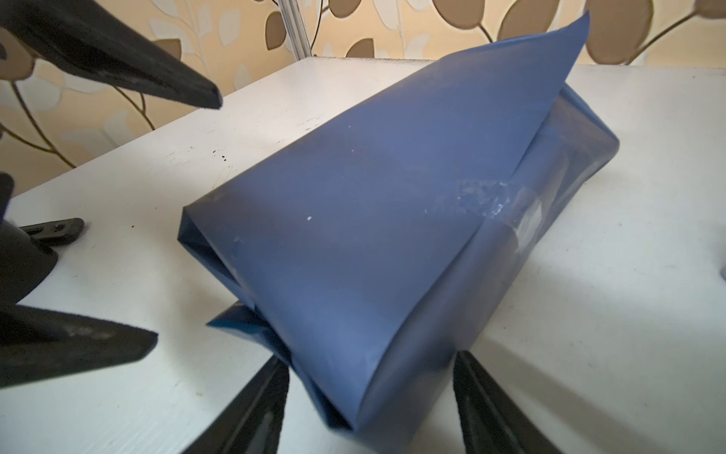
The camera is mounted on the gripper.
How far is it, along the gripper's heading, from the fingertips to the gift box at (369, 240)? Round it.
2 centimeters
